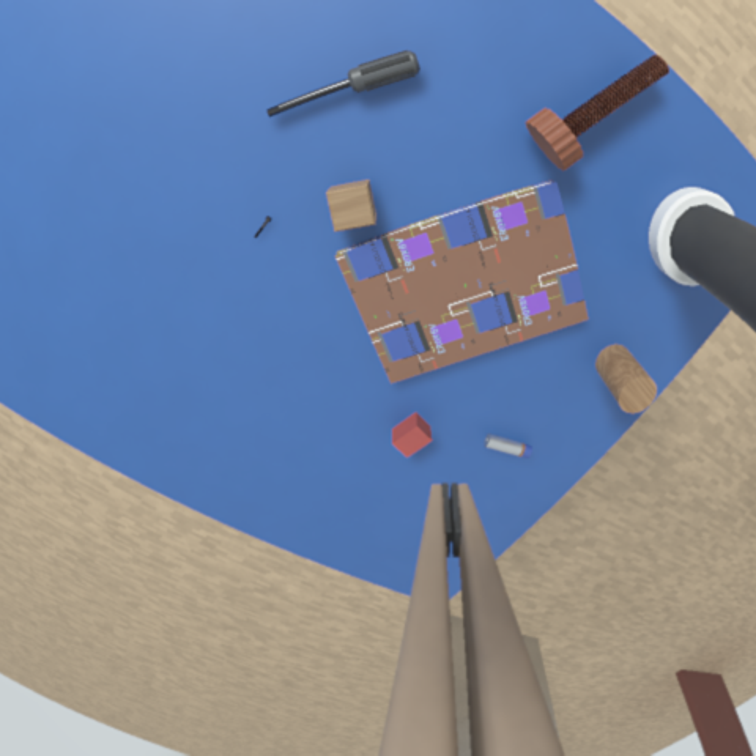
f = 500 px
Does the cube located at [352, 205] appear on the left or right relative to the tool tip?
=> Left
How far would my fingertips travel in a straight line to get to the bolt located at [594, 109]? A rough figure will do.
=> 321 mm
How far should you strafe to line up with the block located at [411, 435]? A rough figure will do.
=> Left 15 mm
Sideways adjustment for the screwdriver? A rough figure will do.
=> Left 49 mm
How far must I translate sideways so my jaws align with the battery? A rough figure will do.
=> Right 82 mm
